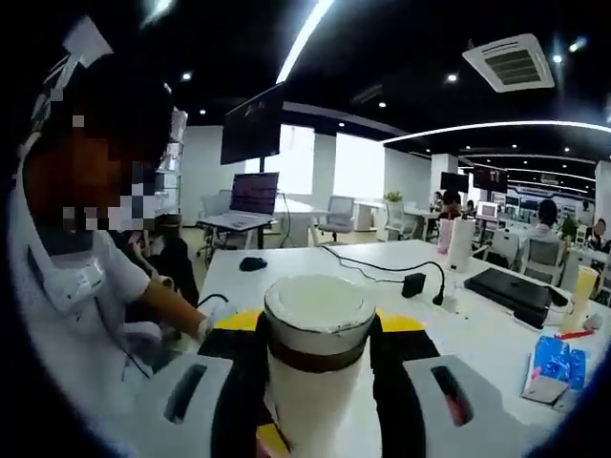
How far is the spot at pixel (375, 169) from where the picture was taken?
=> approx. 5.488 m
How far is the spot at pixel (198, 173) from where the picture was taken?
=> approx. 3.994 m
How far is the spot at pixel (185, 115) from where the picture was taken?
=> approx. 2.543 m
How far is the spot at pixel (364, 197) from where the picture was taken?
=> approx. 5.450 m
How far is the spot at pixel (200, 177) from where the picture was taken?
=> approx. 4.026 m
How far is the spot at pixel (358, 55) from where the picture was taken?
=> approx. 2.007 m
